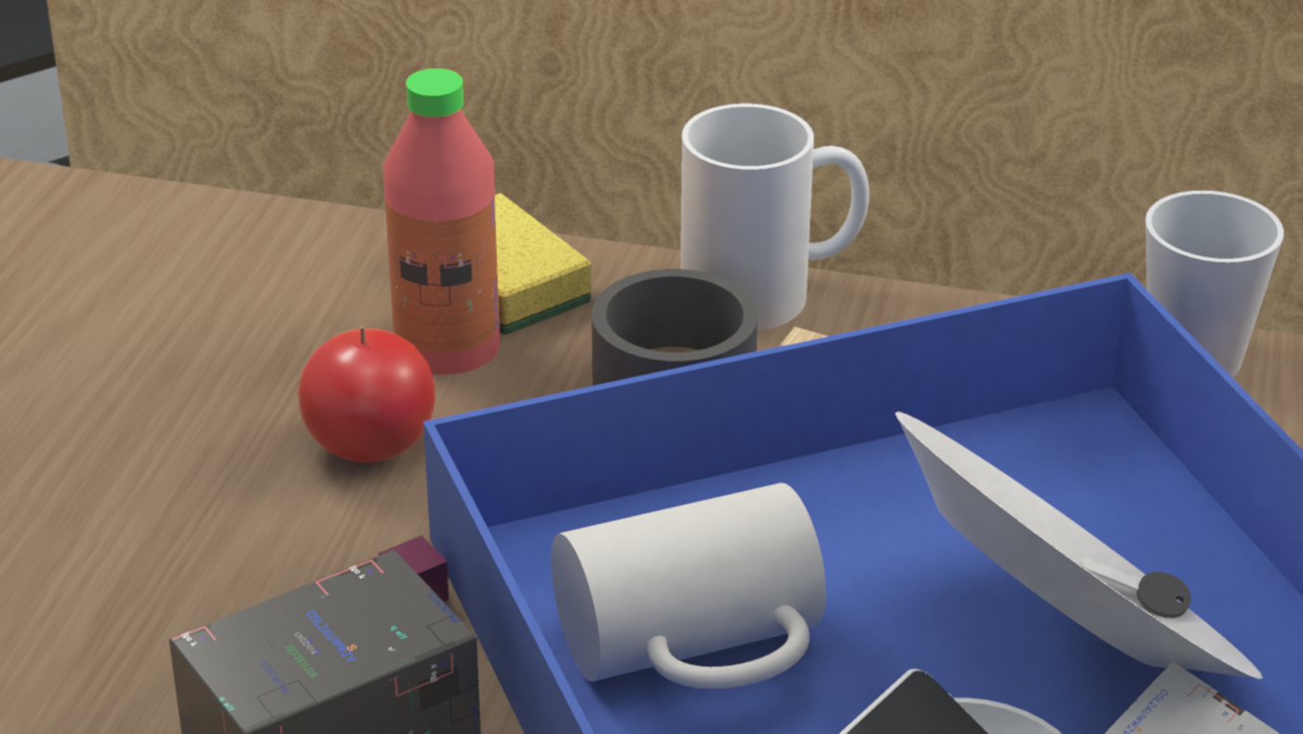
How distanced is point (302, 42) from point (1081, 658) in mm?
855

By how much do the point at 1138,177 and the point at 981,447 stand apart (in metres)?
0.437

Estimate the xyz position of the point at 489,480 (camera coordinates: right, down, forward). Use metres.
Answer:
(-0.083, 0.058, 1.317)

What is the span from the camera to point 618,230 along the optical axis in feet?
6.204

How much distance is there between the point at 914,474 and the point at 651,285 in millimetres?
190

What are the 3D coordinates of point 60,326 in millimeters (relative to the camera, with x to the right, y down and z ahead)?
(-341, -23, 1490)

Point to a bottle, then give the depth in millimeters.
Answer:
(442,230), 1398 millimeters

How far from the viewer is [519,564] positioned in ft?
4.294

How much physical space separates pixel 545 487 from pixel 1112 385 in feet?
1.095

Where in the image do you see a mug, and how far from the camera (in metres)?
(758, 203), 1.441 metres

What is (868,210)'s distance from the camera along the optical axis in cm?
182.9

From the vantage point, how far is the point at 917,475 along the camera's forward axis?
137.2cm

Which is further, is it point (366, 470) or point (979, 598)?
point (366, 470)

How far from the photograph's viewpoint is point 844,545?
4.341ft

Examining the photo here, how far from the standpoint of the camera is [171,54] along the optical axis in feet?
6.235

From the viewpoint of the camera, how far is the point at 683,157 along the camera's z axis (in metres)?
1.458

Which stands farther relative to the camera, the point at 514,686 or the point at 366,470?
the point at 366,470

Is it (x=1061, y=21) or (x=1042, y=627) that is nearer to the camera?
(x=1042, y=627)

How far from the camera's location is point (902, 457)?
1385 mm
